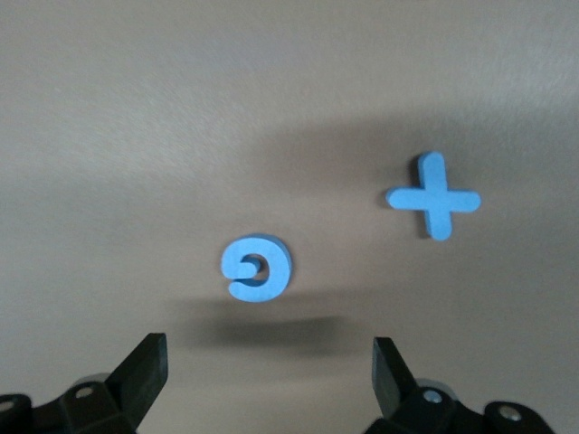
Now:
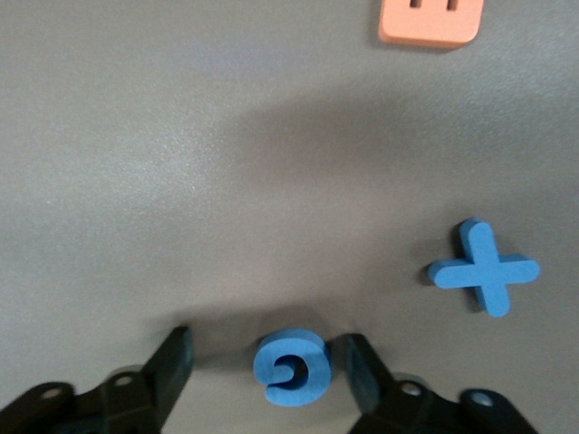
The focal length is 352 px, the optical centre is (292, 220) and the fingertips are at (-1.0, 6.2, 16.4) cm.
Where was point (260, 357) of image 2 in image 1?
[228, 252]
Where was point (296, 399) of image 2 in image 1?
[256, 295]
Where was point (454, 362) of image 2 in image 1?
[399, 280]
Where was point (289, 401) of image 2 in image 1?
[250, 297]
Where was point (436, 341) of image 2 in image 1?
[385, 260]
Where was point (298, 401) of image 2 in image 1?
[258, 297]
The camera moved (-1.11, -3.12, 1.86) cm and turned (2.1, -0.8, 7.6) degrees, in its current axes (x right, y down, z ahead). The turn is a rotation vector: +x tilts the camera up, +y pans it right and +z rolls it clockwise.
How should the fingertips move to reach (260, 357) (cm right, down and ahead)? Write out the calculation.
Same point in image 1: (228, 252)
Lens distortion: small
Corrected for the turn = (228, 252) rotated by (-2.1, 0.8, -7.6) degrees = (238, 273)
Disparity in y = 273 - 357 = -84 px
Pixels from centre = 273 - 220 = 53 px
Depth = (focal length · move down - pixels from centre · move ahead) / disparity = (352 · (-3.12) - 53 · 1.86) / (-84) = (-1098.24 - 98.58) / (-84) = -1196.82 / (-84) = 14.2 cm
Right of the camera = (x - centre x) · depth / focal length = (260 - 292) · 14.2 / 352 = -1.3 cm
Down from the camera = (y - centre y) · depth / focal length = (357 - 220) · 14.2 / 352 = 5.5 cm
From the fingertips = (right, down, depth) - fingertips = (-1.3, 5.5, 14.2) - (-1.0, 6.2, 16.4) = (-0.3, -0.7, -2.2) cm
Between the fingers? yes
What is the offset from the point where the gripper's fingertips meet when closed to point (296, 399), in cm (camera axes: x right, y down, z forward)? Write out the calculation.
Same point in image 1: (256, 295)
Lens distortion: small
Corrected for the turn = (256, 295) rotated by (-2.1, 0.8, -7.6) degrees = (272, 312)
Disparity in y = 312 - 399 = -87 px
Pixels from centre = 312 - 220 = 92 px
Depth = (focal length · move down - pixels from centre · move ahead) / disparity = (352 · (-3.12) - 92 · 1.86) / (-87) = (-1098.24 - 171.12) / (-87) = -1269.36 / (-87) = 14.6 cm
Right of the camera = (x - centre x) · depth / focal length = (296 - 292) · 14.6 / 352 = 0.2 cm
Down from the camera = (y - centre y) · depth / focal length = (399 - 220) · 14.6 / 352 = 7.4 cm
From the fingertips = (right, down, depth) - fingertips = (0.2, 7.4, 14.6) - (-1.0, 6.2, 16.4) = (1.2, 1.2, -1.8) cm
Between the fingers? maybe
